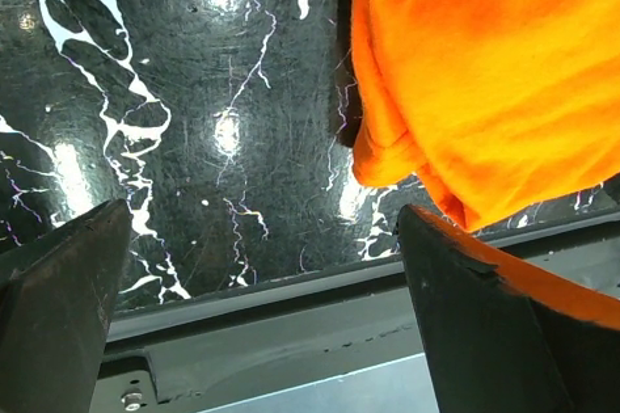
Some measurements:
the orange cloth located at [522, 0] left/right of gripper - Right
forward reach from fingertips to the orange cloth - 6.1 centimetres
